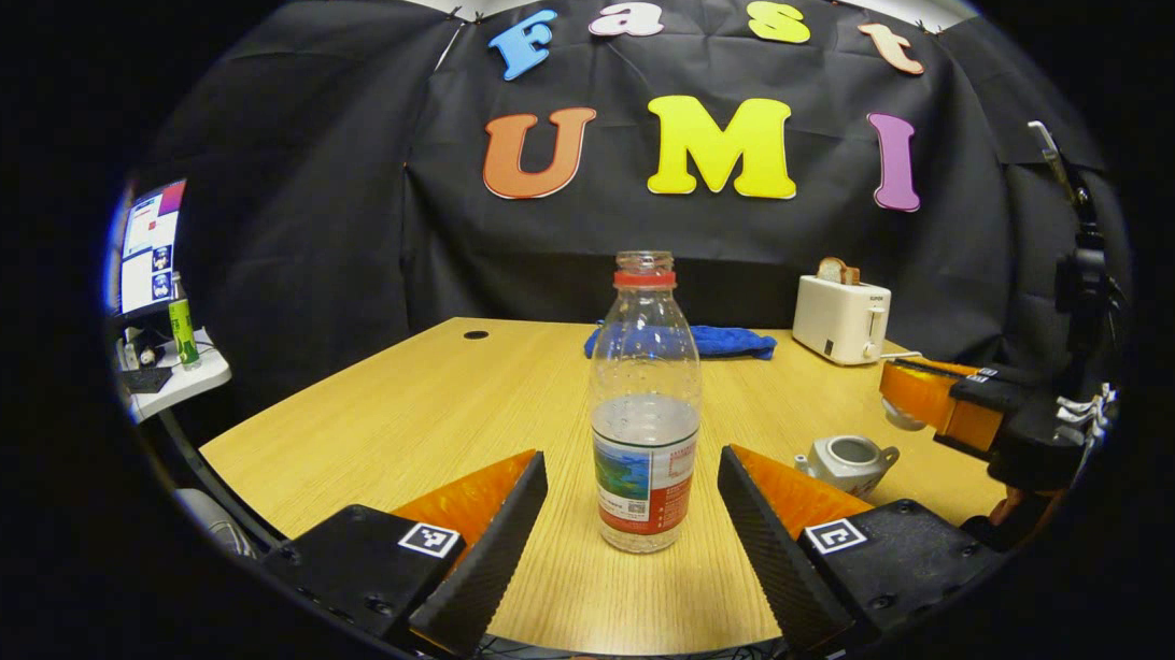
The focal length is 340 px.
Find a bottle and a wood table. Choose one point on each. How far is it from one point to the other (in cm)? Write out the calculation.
Bottle: pixel (646, 405), depth ≈ 15.0 cm
Wood table: pixel (435, 405), depth ≈ 34.8 cm
Offset in the image plane ≈ 25.7 cm
Depth offset = 34.8 − 15.0 = 19.8 cm
Distance = √(offset in the image plane² + depth offset²) = √(25.7² + 19.8²) = 32.4 cm
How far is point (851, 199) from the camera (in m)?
0.635
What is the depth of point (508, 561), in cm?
7.9
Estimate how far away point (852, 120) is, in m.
0.585
